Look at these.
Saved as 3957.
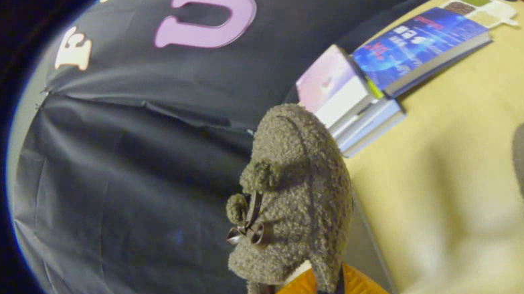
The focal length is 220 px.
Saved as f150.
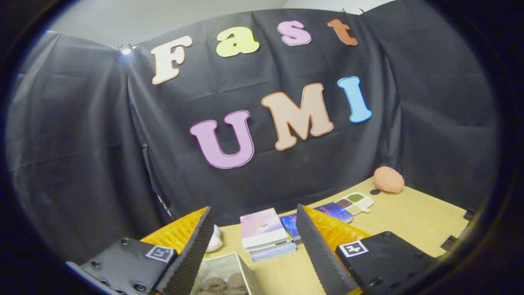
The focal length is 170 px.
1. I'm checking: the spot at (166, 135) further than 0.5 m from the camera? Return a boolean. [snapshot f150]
true
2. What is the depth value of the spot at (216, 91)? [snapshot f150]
roughly 0.796 m
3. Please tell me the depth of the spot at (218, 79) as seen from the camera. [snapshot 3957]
roughly 0.794 m
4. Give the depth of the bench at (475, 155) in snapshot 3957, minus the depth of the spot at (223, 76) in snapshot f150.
-0.585 m
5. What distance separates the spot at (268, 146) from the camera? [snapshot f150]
roughly 0.864 m
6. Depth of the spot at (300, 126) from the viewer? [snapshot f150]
roughly 0.854 m
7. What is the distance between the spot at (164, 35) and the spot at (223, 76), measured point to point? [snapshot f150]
roughly 0.578 m
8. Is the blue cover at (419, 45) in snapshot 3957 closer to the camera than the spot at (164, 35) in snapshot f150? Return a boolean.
true
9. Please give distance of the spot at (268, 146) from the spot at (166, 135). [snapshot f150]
roughly 0.553 m
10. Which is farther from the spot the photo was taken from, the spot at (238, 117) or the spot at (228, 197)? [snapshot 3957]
the spot at (238, 117)
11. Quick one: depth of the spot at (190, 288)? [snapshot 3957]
roughly 0.569 m
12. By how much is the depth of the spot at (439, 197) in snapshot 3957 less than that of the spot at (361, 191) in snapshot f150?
0.509 m
